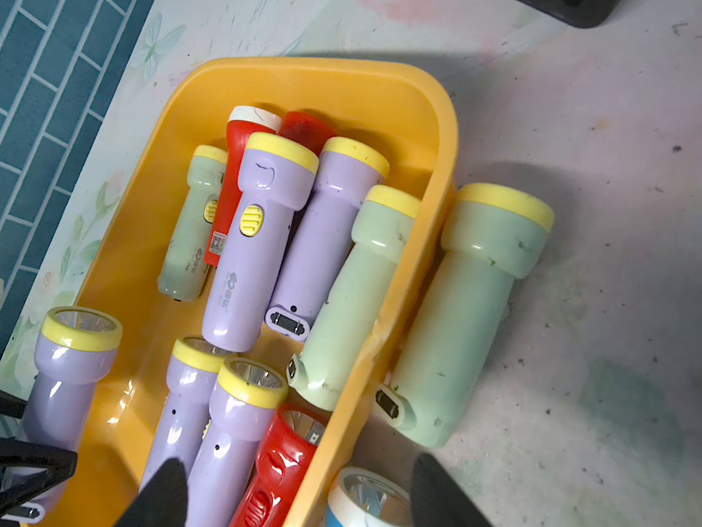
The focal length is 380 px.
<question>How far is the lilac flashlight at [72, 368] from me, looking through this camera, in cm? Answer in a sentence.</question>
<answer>The camera is separated from the lilac flashlight at [72, 368] by 20.7 cm.</answer>
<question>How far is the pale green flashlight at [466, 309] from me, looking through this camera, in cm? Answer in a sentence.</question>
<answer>The camera is separated from the pale green flashlight at [466, 309] by 19.0 cm.</answer>
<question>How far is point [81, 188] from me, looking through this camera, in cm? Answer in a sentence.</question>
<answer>The camera is separated from point [81, 188] by 47.8 cm.</answer>
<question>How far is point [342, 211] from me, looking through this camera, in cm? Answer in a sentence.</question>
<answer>The camera is separated from point [342, 211] by 23.3 cm.</answer>
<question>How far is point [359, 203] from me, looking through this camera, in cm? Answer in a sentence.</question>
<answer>The camera is separated from point [359, 203] by 23.3 cm.</answer>
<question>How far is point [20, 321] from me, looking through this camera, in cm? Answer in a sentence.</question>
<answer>The camera is separated from point [20, 321] by 46.9 cm.</answer>
